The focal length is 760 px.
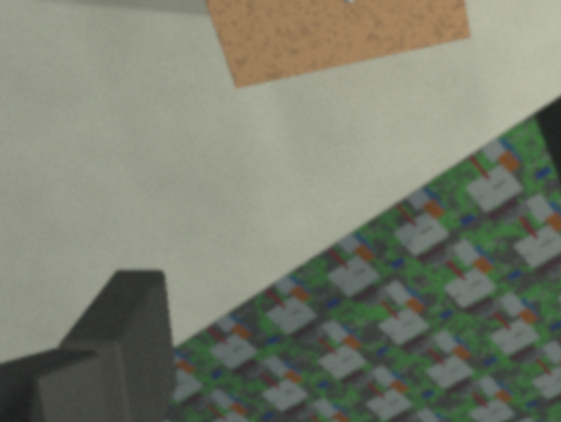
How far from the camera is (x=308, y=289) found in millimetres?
1699

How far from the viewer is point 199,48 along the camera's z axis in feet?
1.435

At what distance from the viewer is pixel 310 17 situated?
1.068 feet

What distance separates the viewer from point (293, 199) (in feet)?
1.591

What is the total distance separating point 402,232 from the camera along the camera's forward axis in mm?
1588
